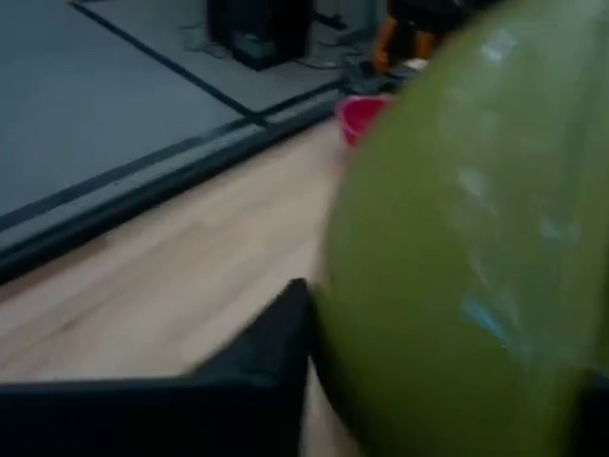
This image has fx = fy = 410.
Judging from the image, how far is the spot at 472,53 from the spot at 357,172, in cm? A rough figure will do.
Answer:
3 cm
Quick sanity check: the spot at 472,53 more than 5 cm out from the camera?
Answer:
yes
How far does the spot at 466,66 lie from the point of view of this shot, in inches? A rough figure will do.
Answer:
3 in
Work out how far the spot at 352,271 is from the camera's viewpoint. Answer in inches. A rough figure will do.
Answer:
3 in
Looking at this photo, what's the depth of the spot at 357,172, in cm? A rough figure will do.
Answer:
9 cm
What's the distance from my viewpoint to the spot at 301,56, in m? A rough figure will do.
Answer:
2.75 m
